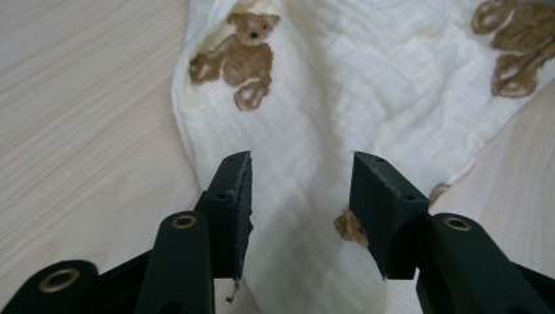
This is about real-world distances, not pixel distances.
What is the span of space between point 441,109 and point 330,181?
0.08 meters

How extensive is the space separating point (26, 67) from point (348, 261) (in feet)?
0.72

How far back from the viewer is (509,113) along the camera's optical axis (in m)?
0.17

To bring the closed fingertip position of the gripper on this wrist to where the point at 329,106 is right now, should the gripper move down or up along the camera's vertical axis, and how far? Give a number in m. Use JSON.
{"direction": "up", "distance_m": 0.036}

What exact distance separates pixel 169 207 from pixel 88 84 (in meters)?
0.10

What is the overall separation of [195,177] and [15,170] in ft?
0.30

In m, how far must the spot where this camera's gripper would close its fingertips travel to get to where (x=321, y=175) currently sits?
0.03

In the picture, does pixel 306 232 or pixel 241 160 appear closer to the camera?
pixel 241 160

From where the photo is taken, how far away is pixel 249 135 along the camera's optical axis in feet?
0.51

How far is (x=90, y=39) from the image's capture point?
0.19m

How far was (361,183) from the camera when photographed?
9.4cm

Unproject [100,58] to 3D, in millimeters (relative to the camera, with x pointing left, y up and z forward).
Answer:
(113, 63, 180)

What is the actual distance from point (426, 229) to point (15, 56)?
0.800 feet

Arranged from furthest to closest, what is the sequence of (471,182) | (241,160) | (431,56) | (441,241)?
1. (431,56)
2. (471,182)
3. (241,160)
4. (441,241)

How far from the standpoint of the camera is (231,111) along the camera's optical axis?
162 mm

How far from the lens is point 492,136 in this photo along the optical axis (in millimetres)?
158

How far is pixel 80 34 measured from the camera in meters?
0.19

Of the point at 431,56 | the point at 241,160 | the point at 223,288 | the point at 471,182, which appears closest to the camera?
the point at 241,160

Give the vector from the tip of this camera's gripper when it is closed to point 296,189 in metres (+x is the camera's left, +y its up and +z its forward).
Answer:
(0.000, -0.008, 0.029)

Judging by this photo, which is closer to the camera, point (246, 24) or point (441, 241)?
point (441, 241)

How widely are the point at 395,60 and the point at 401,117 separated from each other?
0.129ft

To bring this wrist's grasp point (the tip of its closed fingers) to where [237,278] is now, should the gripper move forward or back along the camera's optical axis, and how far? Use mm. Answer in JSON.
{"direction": "back", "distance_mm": 37}

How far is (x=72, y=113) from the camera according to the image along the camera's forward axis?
0.16 metres

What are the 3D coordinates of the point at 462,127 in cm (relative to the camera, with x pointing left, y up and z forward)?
(-10.5, 1.7, 16.1)

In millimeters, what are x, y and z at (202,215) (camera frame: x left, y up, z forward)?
(19, -15, 72)

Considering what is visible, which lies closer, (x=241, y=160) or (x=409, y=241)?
(x=409, y=241)

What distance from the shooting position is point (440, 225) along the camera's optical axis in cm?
6.6
